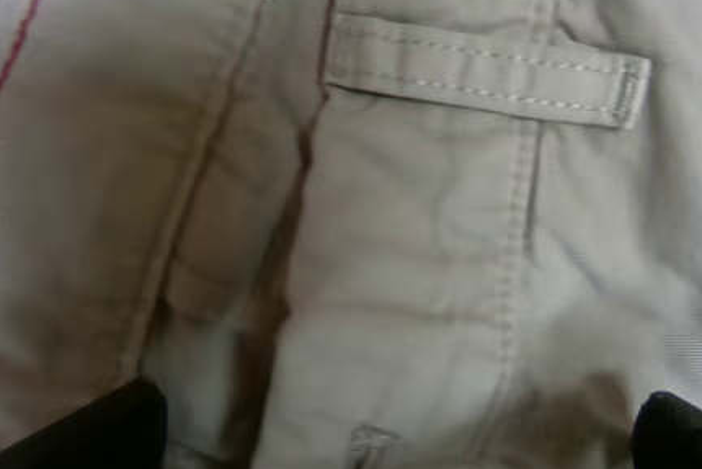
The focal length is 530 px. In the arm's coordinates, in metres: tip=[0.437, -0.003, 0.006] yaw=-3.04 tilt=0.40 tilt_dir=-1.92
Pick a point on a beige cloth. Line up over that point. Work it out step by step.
Beige cloth: at (575, 125)
Where the gripper would land: (399, 411)
Offset right in the picture ≈ 0.033 m
Offset up in the picture ≈ 0.052 m
Picture right, in the arm's axes = (cos(yaw), sin(yaw)) = (cos(-3.04), sin(-3.04)) = (-0.995, -0.101)
Picture up, in the arm's axes = (-sin(yaw), cos(yaw)) = (0.101, -0.995)
Move = offset right · picture right + offset up · picture up = 0.033 · (-0.995, -0.101) + 0.052 · (0.101, -0.995) = (-0.028, -0.055) m
New position = tip + move = (0.437, -0.003) + (-0.028, -0.055) = (0.409, -0.058) m
Length of the move = √((-0.028)² + (-0.055)²) = 0.062 m
Lined up before moving (within 0.02 m)? 0.062 ≥ 0.02, so no
